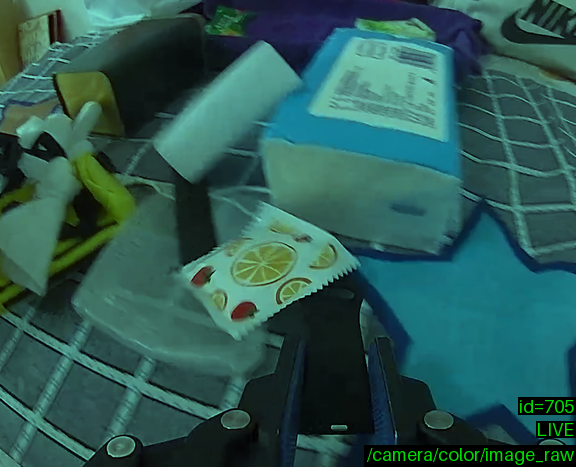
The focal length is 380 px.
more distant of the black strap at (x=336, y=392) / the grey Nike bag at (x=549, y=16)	the grey Nike bag
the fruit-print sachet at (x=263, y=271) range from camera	142 millimeters
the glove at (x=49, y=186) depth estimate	182 millimeters
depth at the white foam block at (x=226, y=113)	182 millimeters
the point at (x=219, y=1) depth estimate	443 millimeters
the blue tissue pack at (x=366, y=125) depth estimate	160 millimeters
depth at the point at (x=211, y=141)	187 millimeters
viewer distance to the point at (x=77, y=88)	243 millimeters
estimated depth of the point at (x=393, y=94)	178 millimeters
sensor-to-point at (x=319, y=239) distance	147 millimeters
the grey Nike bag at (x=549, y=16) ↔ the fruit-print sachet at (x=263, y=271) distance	453 millimeters
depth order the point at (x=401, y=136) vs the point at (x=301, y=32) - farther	the point at (x=301, y=32)
